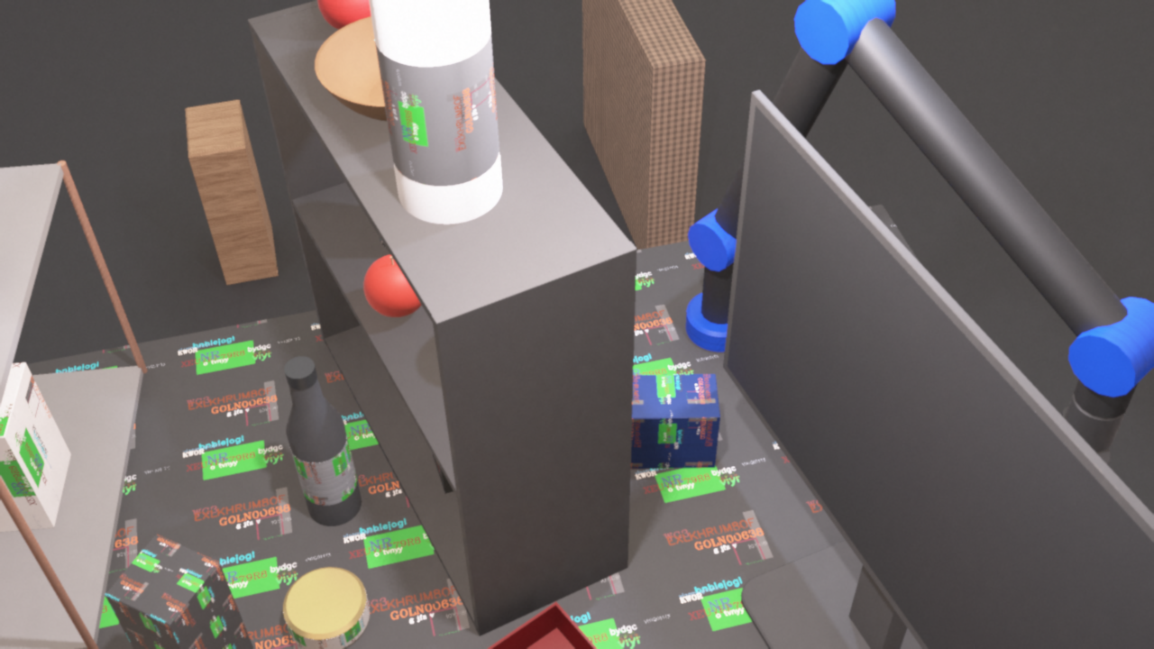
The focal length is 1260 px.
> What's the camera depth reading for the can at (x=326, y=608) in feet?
4
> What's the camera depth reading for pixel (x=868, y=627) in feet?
4
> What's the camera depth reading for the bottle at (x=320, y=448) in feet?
4
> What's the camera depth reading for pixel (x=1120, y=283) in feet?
9
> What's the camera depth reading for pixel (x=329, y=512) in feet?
5
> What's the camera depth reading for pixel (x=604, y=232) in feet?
3
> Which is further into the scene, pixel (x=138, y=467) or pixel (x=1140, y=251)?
pixel (x=1140, y=251)
